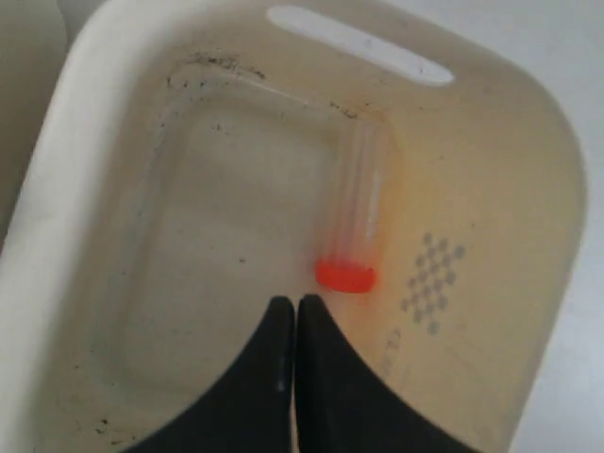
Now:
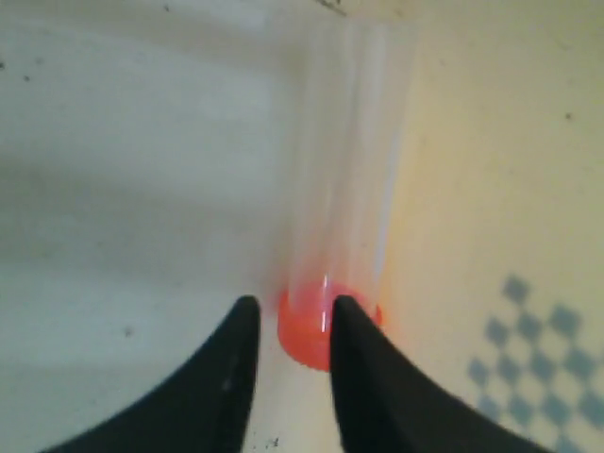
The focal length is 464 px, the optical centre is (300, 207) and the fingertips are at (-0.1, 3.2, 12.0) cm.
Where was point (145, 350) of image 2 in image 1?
[249, 273]
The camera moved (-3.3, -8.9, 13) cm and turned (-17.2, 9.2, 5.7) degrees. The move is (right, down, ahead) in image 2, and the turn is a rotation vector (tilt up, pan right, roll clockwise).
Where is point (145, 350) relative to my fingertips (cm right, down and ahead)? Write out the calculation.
Match in image 1: (249, 273)
Lens distortion: small
Corrected for the turn = (249, 273) rotated by (17.2, -9.2, -5.7) degrees = (171, 141)
Disparity in y = 141 - 350 = -209 px
Pixels from centre = 141 - 207 = -66 px
Depth = (focal length · move down - pixels from centre · move ahead) / disparity = (464 · (-8.9) - (-66) · 13) / (-209) = (-4129.6 - (-858)) / (-209) = -3271.6 / (-209) = 15.7 cm
Right of the camera = (x - centre x) · depth / focal length = (145 - 300) · 15.7 / 464 = -5.2 cm
Down from the camera = (y - centre y) · depth / focal length = (350 - 207) · 15.7 / 464 = 4.8 cm
From the fingertips = (right, down, depth) - fingertips = (-5.2, 4.8, 15.7) - (-0.1, 3.2, 12.0) = (-5.1, 1.6, 3.7) cm
Would closing now pinch that exact spot? no
